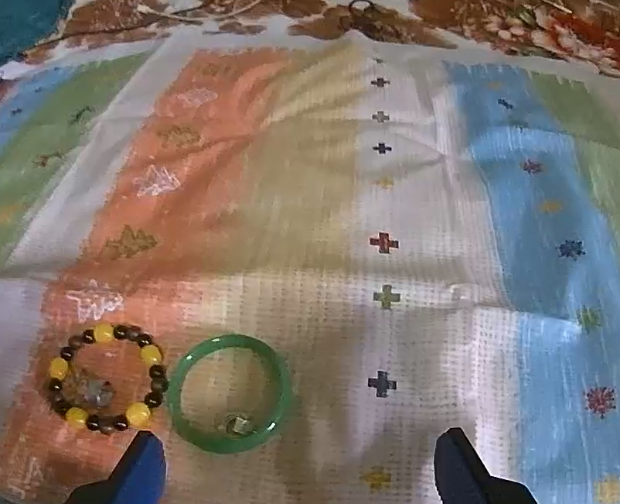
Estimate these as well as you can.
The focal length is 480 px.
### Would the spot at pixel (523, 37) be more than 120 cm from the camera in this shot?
No.

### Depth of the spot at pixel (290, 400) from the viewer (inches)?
10.1 in.

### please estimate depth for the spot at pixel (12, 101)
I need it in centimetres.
54.4 cm.

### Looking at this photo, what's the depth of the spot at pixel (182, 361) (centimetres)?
27.4 cm.

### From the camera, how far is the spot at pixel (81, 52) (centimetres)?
62.8 cm.

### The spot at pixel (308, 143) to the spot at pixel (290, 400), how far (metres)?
0.242 m.

